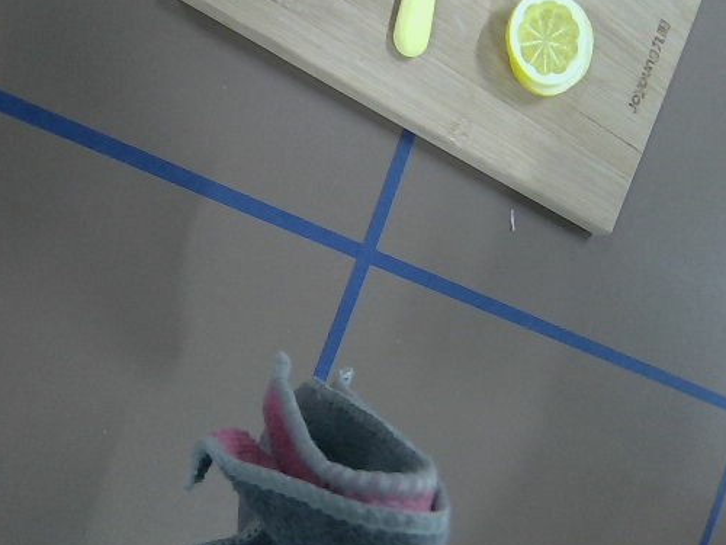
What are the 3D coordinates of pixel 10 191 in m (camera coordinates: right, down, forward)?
(-0.179, -0.041, 0.337)

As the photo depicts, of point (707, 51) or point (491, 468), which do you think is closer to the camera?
point (491, 468)

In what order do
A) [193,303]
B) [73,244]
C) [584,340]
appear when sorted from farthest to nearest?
[584,340] → [193,303] → [73,244]

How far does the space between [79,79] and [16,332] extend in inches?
5.33

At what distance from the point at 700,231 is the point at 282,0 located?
0.37 metres

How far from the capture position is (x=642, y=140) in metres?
0.49

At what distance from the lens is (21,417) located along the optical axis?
349mm

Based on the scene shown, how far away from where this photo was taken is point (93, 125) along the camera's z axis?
351 mm

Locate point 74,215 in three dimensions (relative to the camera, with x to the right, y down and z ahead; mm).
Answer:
(-152, -30, 351)

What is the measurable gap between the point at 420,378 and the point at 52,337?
0.747 feet

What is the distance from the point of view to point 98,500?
0.37 m

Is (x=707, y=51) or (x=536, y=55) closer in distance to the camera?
(x=536, y=55)

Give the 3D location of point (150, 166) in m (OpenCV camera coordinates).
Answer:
(-0.116, -0.058, 0.365)

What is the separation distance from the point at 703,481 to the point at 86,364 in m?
0.50

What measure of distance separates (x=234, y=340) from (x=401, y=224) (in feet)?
0.42

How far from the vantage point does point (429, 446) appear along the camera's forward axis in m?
0.46

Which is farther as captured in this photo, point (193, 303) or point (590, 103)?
point (590, 103)

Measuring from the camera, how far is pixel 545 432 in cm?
49.9

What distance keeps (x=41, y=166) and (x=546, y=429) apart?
378 mm

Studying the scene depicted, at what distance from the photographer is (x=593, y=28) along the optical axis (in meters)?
0.46

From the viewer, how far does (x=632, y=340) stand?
1.724 ft

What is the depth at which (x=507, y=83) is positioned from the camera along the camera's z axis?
43.8 cm

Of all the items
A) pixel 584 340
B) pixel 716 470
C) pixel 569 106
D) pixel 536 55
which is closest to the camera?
pixel 536 55
